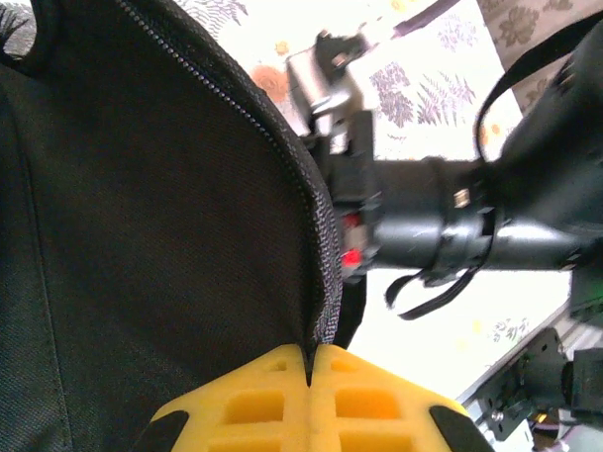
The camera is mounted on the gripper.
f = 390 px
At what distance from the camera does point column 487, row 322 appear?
Around 53.1 centimeters
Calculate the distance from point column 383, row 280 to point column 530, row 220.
Around 31.3 centimeters
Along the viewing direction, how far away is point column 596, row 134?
Around 11.0 centimeters
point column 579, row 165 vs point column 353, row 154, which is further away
Point column 353, row 154
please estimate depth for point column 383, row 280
Around 46.0 centimeters
